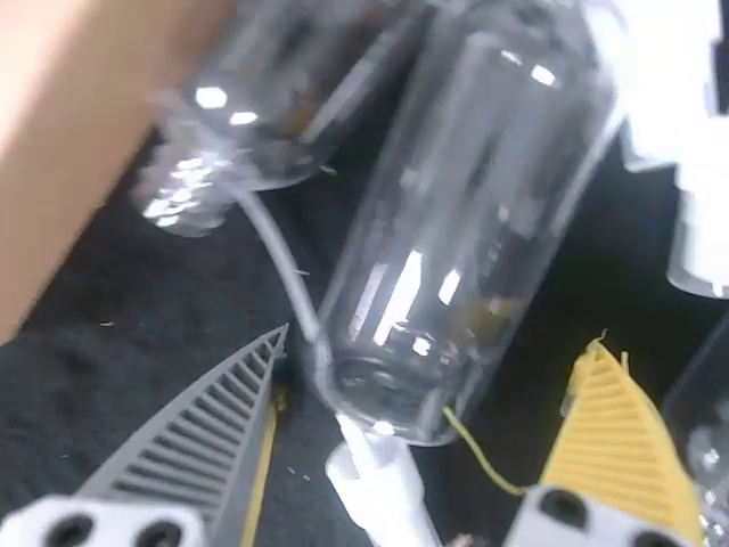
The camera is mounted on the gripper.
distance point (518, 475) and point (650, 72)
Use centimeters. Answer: 11.4
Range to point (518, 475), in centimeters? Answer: 15.4
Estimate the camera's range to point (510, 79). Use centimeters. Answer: 11.0
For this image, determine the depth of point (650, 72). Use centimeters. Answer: 12.1
